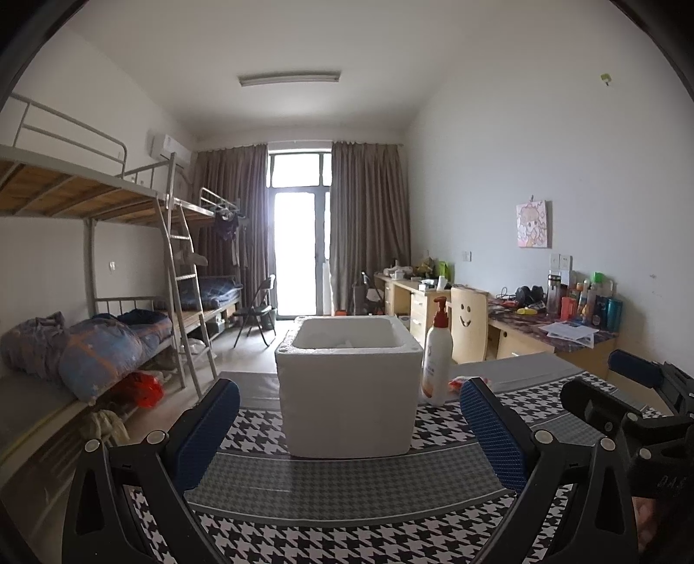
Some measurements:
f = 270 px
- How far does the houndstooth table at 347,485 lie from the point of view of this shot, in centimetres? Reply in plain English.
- From where the picture was taken, the houndstooth table at 347,485 is about 25.3 cm away.
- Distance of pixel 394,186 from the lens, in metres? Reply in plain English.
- Pixel 394,186 lies at roughly 3.499 m from the camera.
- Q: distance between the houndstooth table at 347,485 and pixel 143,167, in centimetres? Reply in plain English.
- The real-world distance between the houndstooth table at 347,485 and pixel 143,167 is approximately 224.7 cm.
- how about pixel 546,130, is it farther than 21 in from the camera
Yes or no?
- yes
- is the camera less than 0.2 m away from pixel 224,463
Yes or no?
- no
